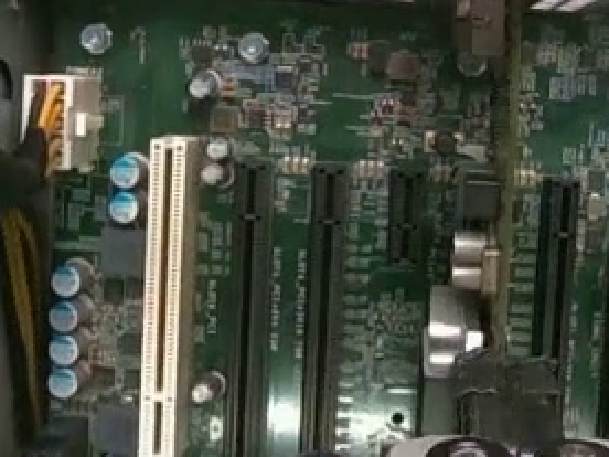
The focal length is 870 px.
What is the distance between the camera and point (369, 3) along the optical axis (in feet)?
0.74

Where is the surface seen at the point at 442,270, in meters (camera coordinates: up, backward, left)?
(-0.011, -0.235, -0.037)

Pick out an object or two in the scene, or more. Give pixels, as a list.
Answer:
- gpu (504, 250)

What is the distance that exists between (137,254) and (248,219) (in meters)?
0.03

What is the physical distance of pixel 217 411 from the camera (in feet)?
0.82

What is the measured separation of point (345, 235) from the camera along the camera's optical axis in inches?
9.33

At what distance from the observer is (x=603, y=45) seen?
0.22 metres

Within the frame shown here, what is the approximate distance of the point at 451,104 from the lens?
229mm

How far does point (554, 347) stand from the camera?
23.3 centimetres

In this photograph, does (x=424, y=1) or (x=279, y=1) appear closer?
(x=424, y=1)

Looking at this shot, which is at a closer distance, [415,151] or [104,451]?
[415,151]

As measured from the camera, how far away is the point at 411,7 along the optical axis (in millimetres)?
226

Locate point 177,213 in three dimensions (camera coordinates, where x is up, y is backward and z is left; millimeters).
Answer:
(4, -231, 32)

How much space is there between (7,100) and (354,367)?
0.11 meters

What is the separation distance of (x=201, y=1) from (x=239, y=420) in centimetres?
11.4

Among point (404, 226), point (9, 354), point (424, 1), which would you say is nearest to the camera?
point (424, 1)

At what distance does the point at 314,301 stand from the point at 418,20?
8.0 cm

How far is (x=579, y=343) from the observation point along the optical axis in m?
0.23
